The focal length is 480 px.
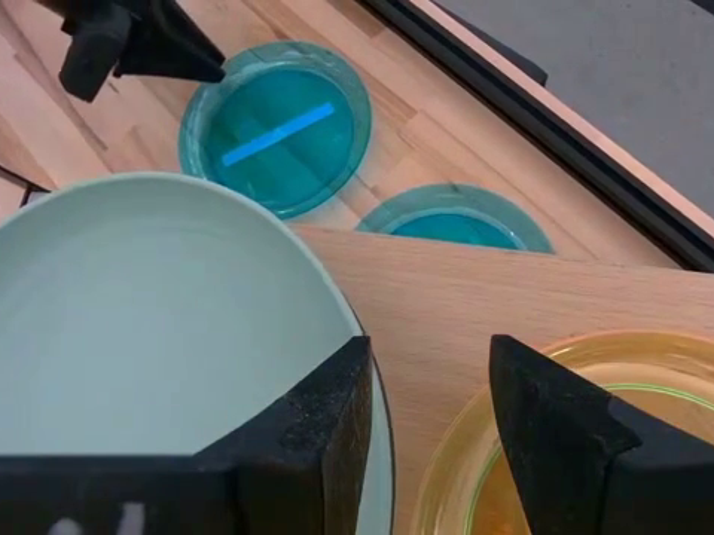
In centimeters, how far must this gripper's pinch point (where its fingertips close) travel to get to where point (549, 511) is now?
4.0

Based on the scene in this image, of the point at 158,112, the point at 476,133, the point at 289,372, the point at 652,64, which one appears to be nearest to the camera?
the point at 289,372

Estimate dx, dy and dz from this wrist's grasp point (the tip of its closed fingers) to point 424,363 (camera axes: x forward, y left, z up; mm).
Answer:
(82, -8, -18)

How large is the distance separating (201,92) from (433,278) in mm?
313

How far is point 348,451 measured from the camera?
72 millimetres

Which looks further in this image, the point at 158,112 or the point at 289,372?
the point at 158,112

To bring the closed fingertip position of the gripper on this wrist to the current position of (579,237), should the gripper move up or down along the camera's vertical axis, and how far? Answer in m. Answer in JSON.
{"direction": "up", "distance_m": 0.041}

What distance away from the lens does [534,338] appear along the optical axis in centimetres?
18.3

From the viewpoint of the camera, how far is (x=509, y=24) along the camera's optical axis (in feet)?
4.308

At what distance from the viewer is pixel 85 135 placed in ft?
1.414

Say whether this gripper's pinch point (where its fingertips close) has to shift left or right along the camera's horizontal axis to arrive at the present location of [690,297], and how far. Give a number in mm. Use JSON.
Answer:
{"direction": "right", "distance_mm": 109}

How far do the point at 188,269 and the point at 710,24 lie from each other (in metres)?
1.556

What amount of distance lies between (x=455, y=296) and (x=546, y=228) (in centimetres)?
17.9

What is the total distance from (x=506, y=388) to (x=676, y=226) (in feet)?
0.944

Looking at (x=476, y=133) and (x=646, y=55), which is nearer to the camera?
(x=476, y=133)

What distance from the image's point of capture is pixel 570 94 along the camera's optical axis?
1227mm

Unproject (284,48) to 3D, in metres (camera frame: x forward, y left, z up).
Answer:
(0.419, 0.061, 0.187)

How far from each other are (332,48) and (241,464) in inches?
16.95

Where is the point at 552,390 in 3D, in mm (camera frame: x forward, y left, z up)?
(76, -32, -20)

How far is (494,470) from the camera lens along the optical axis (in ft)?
0.554

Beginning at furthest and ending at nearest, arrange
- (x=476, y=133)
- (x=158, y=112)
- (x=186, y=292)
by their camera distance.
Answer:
(x=158, y=112)
(x=476, y=133)
(x=186, y=292)

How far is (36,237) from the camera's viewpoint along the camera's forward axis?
18.9 centimetres

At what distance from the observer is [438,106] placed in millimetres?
382

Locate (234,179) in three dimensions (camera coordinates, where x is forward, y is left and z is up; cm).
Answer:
(39.8, 9.8, 7.1)

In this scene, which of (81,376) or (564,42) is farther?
(564,42)

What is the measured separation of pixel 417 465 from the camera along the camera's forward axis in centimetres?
17.9

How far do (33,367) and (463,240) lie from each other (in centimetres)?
25.9
